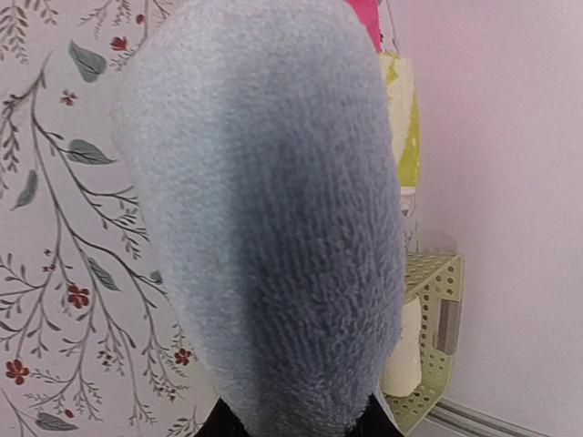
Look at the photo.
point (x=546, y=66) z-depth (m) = 0.214
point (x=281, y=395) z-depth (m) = 0.054
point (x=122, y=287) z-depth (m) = 0.180
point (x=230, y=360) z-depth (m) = 0.053
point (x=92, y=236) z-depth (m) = 0.166
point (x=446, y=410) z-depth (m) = 0.384
